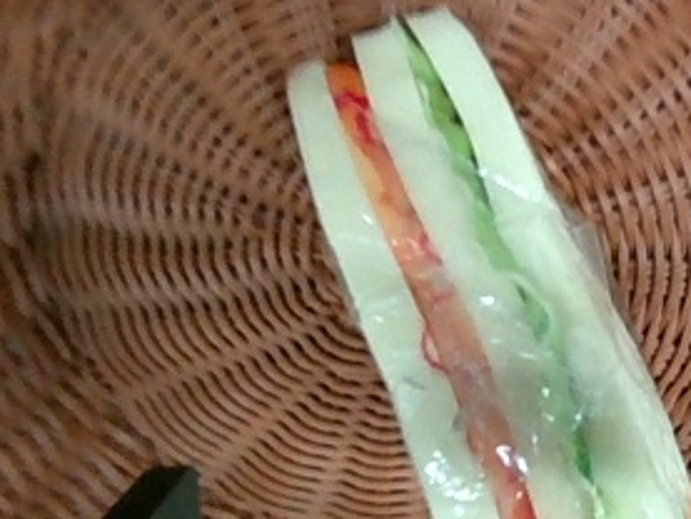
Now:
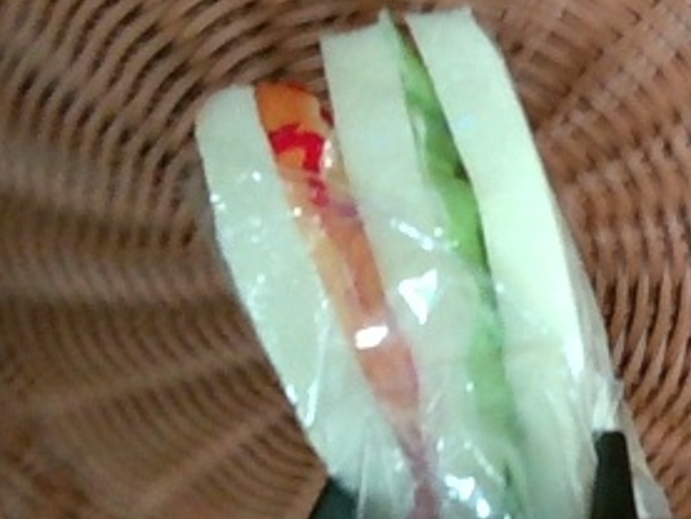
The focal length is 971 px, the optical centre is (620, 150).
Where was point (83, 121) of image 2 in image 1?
[143, 160]
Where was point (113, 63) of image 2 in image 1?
[164, 113]
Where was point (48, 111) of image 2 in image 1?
[116, 155]
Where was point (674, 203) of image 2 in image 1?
[604, 184]
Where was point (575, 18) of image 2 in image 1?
[510, 46]
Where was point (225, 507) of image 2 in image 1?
[277, 466]
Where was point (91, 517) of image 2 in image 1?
hidden
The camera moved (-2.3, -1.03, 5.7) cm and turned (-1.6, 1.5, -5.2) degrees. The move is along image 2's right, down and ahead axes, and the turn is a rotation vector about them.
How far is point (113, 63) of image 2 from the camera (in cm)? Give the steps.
Match in image 1: (164, 113)
Lens distortion: small
Without the rotation = (164, 113) rotated by (1.6, -1.5, 5.2) degrees = (138, 42)
Shift in x = 138 - 113 = 25 px
Pixels from centre = 138 - 620 = -482 px
Depth = (focal length × move right - pixels from centre × move ahead) / shift = (971 × (-2.3) - (-482) × 5.7) / 25 = (-2233.3 - (-2747.4)) / 25 = 514.1 / 25 = 20.6 cm
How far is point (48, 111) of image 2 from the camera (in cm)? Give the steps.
Match in image 1: (116, 155)
Lens distortion: small
Without the rotation = (116, 155) rotated by (1.6, -1.5, 5.2) degrees = (86, 80)
Shift in x = 86 - 48 = 38 px
Pixels from centre = 86 - 620 = -534 px
Depth = (focal length × move right - pixels from centre × move ahead) / shift = (971 × (-2.3) - (-534) × 5.7) / 38 = (-2233.3 - (-3043.8)) / 38 = 810.5 / 38 = 21.3 cm
